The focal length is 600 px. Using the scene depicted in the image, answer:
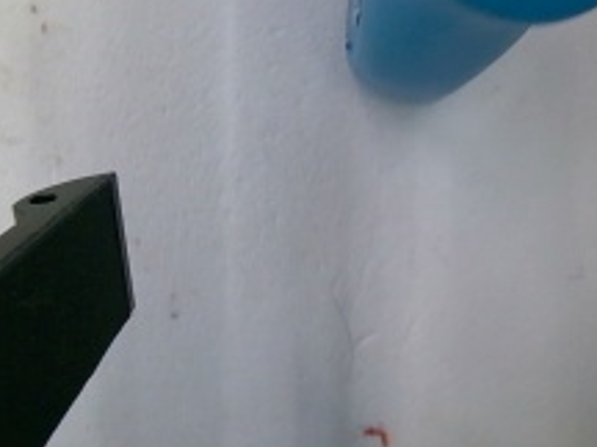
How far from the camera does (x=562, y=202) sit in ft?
0.759

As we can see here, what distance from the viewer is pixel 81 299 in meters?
0.088

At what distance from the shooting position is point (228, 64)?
0.232 meters

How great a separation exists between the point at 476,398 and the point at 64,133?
0.629ft

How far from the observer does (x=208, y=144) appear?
235 mm

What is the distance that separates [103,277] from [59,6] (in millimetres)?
176

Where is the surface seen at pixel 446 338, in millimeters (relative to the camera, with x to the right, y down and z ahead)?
(59, 46, 238)

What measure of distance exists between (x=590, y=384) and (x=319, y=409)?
0.361 feet

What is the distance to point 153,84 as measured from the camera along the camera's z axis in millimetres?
234

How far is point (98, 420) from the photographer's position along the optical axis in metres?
0.247

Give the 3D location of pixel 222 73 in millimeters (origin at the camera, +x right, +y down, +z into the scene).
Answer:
(-29, -58, 232)

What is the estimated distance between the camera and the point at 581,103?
0.746ft

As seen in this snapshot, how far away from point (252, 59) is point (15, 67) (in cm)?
9.0

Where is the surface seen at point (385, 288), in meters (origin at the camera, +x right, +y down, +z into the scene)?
(0.035, 0.025, 0.237)

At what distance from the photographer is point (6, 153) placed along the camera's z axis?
0.239 meters

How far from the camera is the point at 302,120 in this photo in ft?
0.763

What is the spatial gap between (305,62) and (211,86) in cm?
3.7

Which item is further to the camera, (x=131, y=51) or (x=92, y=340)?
(x=131, y=51)

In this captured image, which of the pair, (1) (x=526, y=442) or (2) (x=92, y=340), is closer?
(2) (x=92, y=340)

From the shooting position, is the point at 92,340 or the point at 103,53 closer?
the point at 92,340
